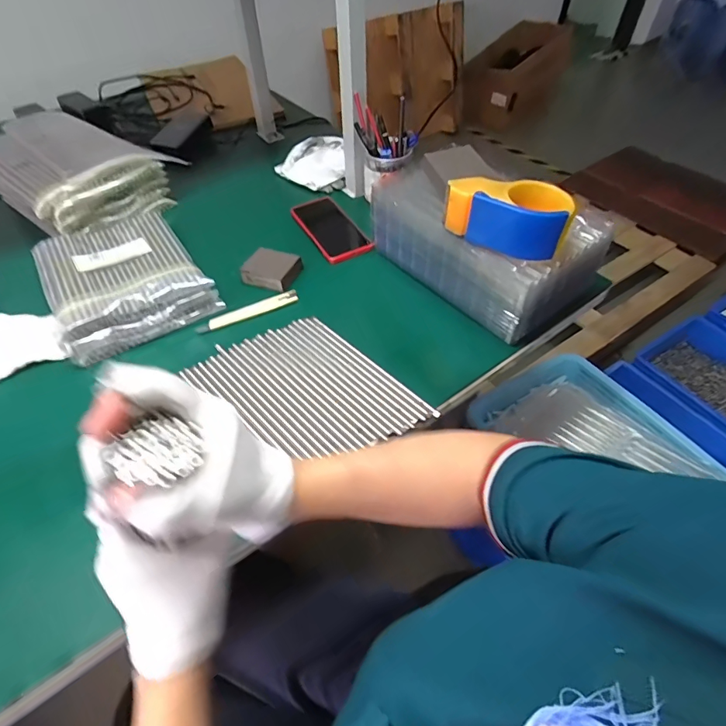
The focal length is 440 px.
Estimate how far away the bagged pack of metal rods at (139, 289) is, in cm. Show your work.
Opposite edges: (63, 340), (214, 281)
Physical size ≈ 22.9 cm
Size in pixels = √((214 − 63)² + (340 − 281)²) = 162 px
Distance = focal length × physical size / size in pixels = 440 × 22.9 / 162 = 62.2 cm
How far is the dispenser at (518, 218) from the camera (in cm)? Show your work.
Opposite edges: (445, 207), (571, 223)
Physical size ≈ 15.0 cm
Size in pixels = √((571 − 445)² + (223 − 207)²) = 127 px
Distance = focal length × physical size / size in pixels = 440 × 15.0 / 127 = 52.0 cm
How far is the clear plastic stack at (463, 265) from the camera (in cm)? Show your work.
Opposite edges: (370, 204), (596, 275)
Physical size ≈ 32.8 cm
Size in pixels = √((596 − 370)² + (275 − 204)²) = 237 px
Distance = focal length × physical size / size in pixels = 440 × 32.8 / 237 = 60.9 cm
